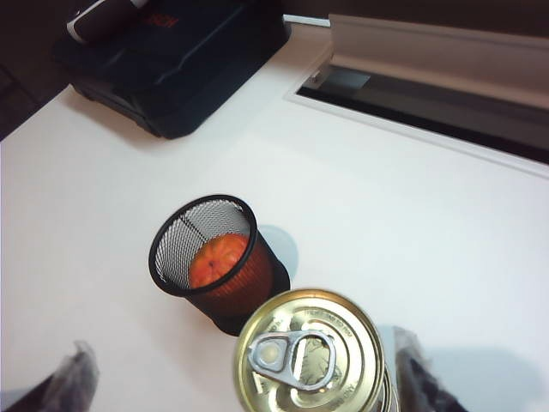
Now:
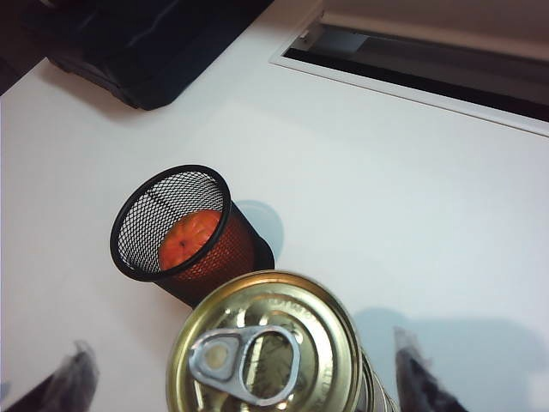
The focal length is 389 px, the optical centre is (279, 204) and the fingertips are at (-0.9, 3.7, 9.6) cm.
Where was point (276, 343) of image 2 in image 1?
[316, 344]
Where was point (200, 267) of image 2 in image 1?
[228, 285]
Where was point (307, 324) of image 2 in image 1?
[340, 330]
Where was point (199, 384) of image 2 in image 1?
[257, 375]
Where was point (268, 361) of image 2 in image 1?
[310, 358]
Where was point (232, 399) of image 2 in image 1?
[284, 385]
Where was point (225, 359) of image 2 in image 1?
[276, 355]
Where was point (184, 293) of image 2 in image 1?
[210, 308]
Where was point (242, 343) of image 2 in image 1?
[289, 344]
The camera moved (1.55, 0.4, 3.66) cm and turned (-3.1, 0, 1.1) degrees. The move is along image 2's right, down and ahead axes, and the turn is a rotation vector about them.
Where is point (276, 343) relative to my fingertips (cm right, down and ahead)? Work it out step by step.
In image 1: (316, 344)
Lens distortion: small
Without the rotation = (316, 344) rotated by (3.1, 0, -1.1) degrees = (318, 320)
Parallax in x = 318 - 276 = 42 px
Pixels from centre = 318 - 279 = 39 px
Depth = (focal length * move right - pixels from centre * move ahead) / parallax = (389 * 1.55 - 39 * 3.66) / 42 = (602.95 - 142.74) / 42 = 460.21 / 42 = 11.0 cm
Right of the camera = (x - centre x) * depth / focal length = (276 - 279) * 11.0 / 389 = -0.1 cm
Down from the camera = (y - centre y) * depth / focal length = (343 - 204) * 11.0 / 389 = 3.9 cm
Offset = (right, down, depth) - fingertips = (-0.1, 3.9, 11.0) - (-0.9, 3.7, 9.6) = (0.8, 0.2, 1.4) cm
Between the fingers? maybe
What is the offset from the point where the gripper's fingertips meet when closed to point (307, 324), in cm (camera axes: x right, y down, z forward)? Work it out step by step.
In image 1: (340, 330)
Lens distortion: small
Without the rotation = (340, 330) rotated by (3.1, 0, -1.1) degrees = (341, 306)
Parallax in x = 341 - 307 = 34 px
Pixels from centre = 341 - 279 = 62 px
Depth = (focal length * move right - pixels from centre * move ahead) / parallax = (389 * 1.55 - 62 * 3.66) / 34 = (602.95 - 226.92) / 34 = 376.03 / 34 = 11.1 cm
Right of the camera = (x - centre x) * depth / focal length = (307 - 279) * 11.1 / 389 = 0.8 cm
Down from the camera = (y - centre y) * depth / focal length = (324 - 204) * 11.1 / 389 = 3.4 cm
Offset = (right, down, depth) - fingertips = (0.8, 3.4, 11.1) - (-0.9, 3.7, 9.6) = (1.7, -0.3, 1.5) cm
Between the fingers? no
